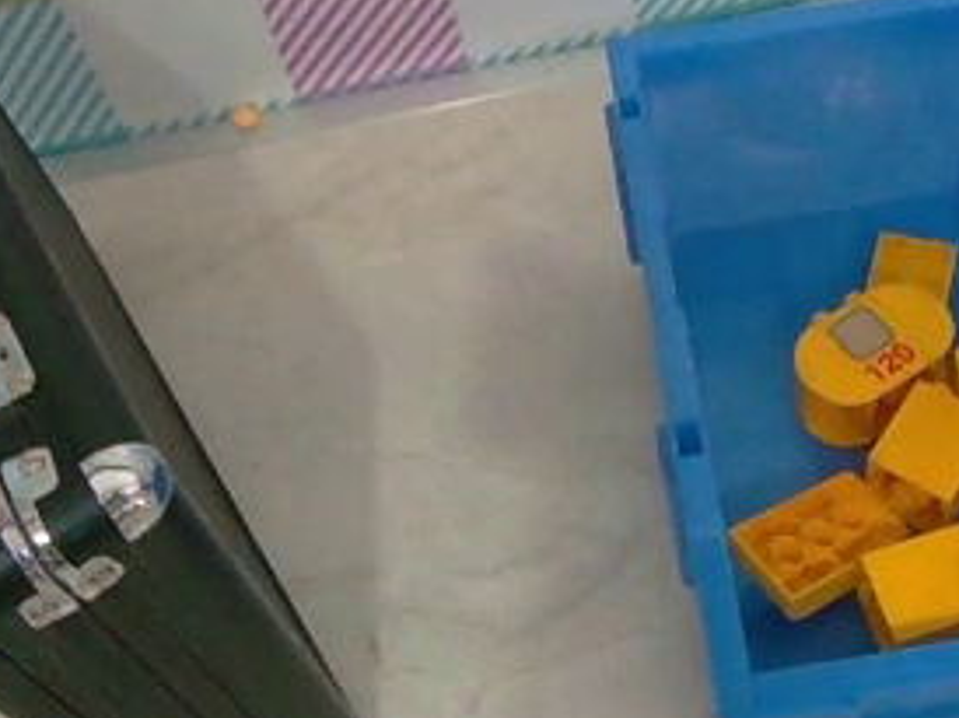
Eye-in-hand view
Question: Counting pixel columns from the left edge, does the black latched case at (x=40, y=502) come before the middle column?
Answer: yes

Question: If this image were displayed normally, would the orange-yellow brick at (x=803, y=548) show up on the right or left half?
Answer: right

